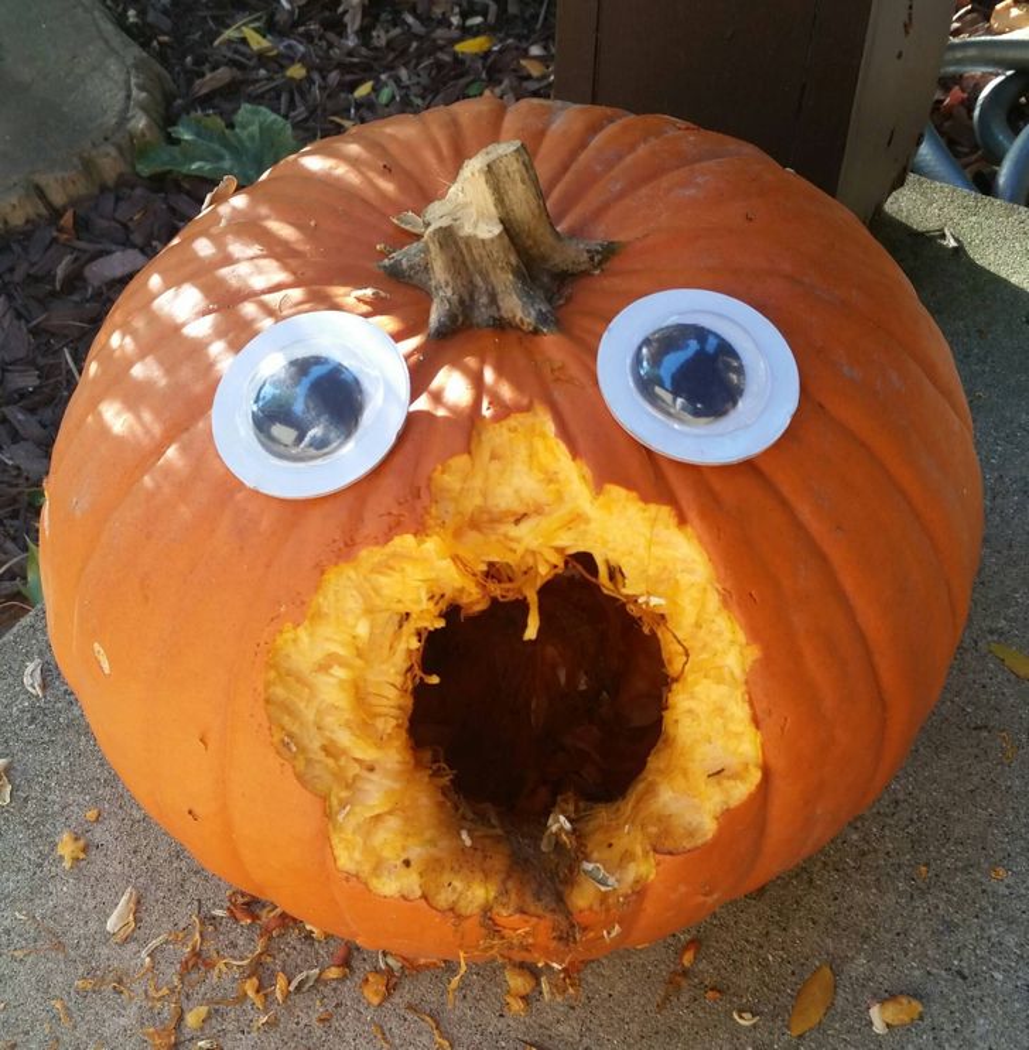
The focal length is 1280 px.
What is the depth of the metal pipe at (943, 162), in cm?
98.3
